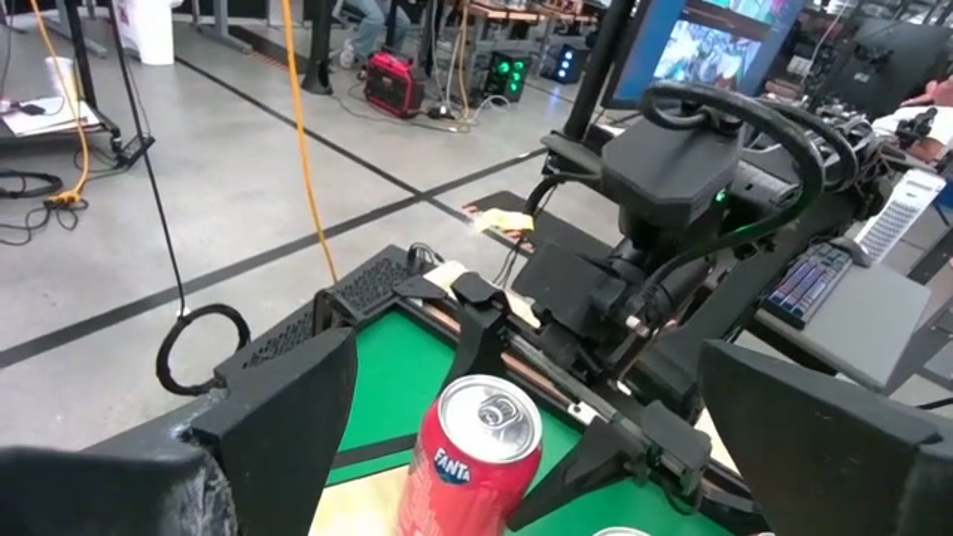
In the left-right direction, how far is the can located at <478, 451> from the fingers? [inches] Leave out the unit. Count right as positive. -0.4
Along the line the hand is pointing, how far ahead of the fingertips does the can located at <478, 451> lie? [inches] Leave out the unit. 3.3
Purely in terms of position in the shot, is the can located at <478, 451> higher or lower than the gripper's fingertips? lower
